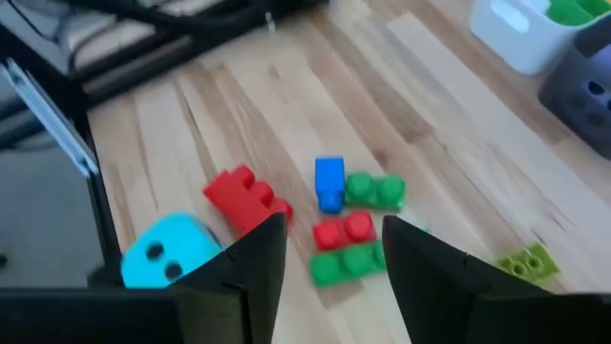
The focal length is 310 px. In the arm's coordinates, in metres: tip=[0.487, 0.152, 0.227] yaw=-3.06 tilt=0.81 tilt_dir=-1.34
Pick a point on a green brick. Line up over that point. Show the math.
Green brick: pixel (347, 264)
Where the gripper would land: (351, 287)
Offset right in the image ≈ -0.003 m
Offset up in the image ≈ 0.018 m
Image right, in the arm's axes = (cos(yaw), sin(yaw)) = (cos(-3.06), sin(-3.06)) = (-0.997, -0.082)
Image up, in the arm's axes = (-sin(yaw), cos(yaw)) = (0.082, -0.997)
Move = offset right × image right + offset up × image up = -0.003 × (-0.997, -0.082) + 0.018 × (0.082, -0.997) = (0.004, -0.018) m
Target = tip + move = (0.487, 0.152) + (0.004, -0.018) = (0.491, 0.134) m
Distance to move = √(0.004² + (-0.018)²) = 0.018 m
Lined up to begin with (within 0.02 m)? 0.018 < 0.02, so yes
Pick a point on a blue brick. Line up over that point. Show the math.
Blue brick: pixel (329, 178)
Where the gripper would land: (351, 287)
Offset right in the image ≈ -0.016 m
Offset up in the image ≈ 0.109 m
Image right, in the arm's axes = (cos(yaw), sin(yaw)) = (cos(-3.06), sin(-3.06)) = (-0.997, -0.082)
Image up, in the arm's axes = (-sin(yaw), cos(yaw)) = (0.082, -0.997)
Move = offset right × image right + offset up × image up = -0.016 × (-0.997, -0.082) + 0.109 × (0.082, -0.997) = (0.025, -0.107) m
Target = tip + move = (0.487, 0.152) + (0.025, -0.107) = (0.512, 0.045) m
Distance to move = √(0.025² + (-0.107)²) = 0.110 m
Lined up to begin with (within 0.02 m)? 0.110 ≥ 0.02, so no
